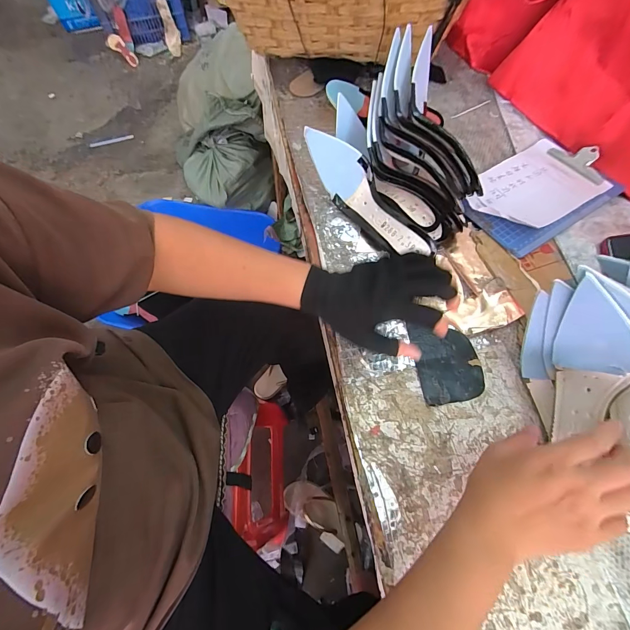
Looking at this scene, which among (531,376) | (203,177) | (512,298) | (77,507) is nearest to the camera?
(77,507)

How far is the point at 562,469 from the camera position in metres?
0.27

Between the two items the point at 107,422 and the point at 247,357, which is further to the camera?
the point at 247,357

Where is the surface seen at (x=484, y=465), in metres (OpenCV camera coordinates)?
(0.157, 0.141, 0.301)

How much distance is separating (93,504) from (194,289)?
234mm

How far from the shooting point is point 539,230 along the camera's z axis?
1.551 feet

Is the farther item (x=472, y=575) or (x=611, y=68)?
(x=611, y=68)

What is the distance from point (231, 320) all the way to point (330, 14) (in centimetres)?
51.2

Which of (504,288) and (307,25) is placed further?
(307,25)

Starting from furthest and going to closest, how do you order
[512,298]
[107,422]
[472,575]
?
[512,298] > [107,422] > [472,575]

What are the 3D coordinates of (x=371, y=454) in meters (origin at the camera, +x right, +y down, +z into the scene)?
(0.063, 0.159, 0.362)

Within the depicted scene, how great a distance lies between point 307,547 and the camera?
90.8 centimetres

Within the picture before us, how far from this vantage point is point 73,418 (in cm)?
21.7

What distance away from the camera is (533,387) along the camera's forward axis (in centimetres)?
39.3

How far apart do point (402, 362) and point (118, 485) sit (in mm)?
338

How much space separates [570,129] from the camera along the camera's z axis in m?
0.53

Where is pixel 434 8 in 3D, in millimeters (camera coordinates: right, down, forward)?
(174, -450, 489)

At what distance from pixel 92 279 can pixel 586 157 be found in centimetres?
69.1

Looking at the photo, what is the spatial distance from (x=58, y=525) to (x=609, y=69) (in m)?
0.80

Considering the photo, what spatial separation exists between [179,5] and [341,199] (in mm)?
2192

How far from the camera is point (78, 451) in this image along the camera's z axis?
0.22 m

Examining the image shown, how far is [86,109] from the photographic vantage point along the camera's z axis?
5.849ft

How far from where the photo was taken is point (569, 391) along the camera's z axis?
35.2 centimetres
